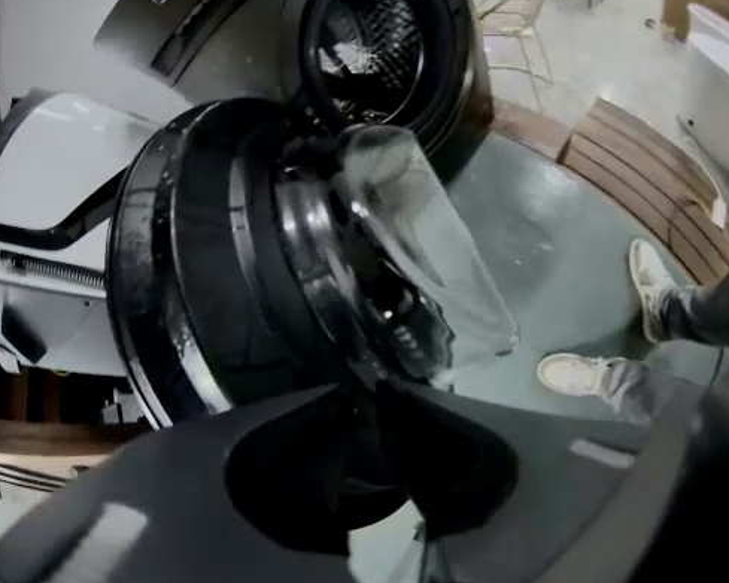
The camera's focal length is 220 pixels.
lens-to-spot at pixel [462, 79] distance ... 0.401 m
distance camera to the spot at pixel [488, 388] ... 0.555 m
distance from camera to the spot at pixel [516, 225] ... 0.571 m
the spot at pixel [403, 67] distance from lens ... 0.426 m
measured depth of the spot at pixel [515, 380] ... 0.525 m
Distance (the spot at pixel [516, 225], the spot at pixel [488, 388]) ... 0.470 m
